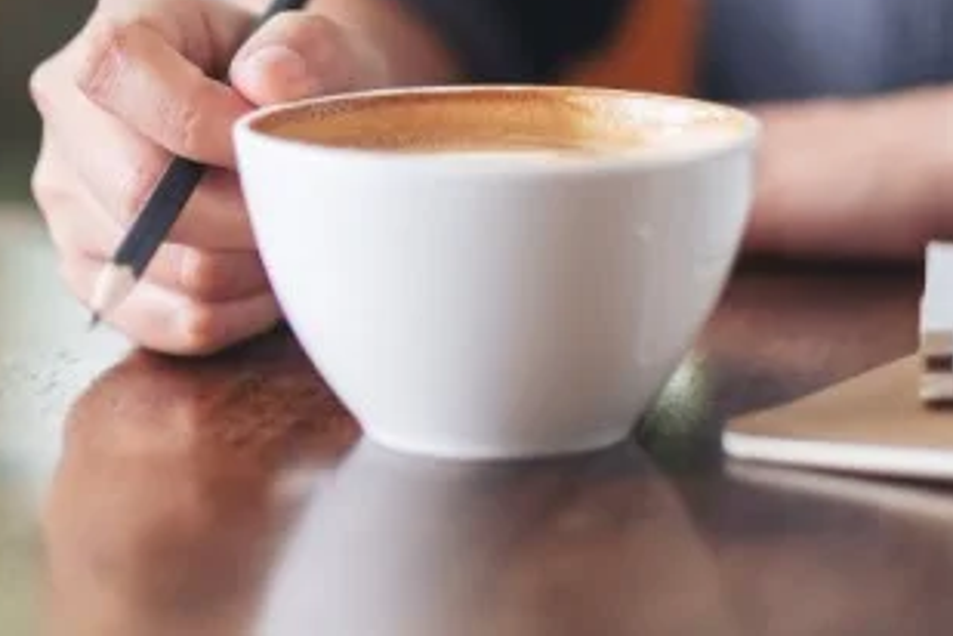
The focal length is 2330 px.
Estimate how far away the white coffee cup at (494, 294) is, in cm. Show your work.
Edge pixels: (243, 198), (751, 198)
True size ≈ 13.5 cm
Size in pixels = 751 - 243 = 508 px
Distance from the camera = focal length * true size / size in pixels = 2330 * 13.5 / 508 = 61.9 cm
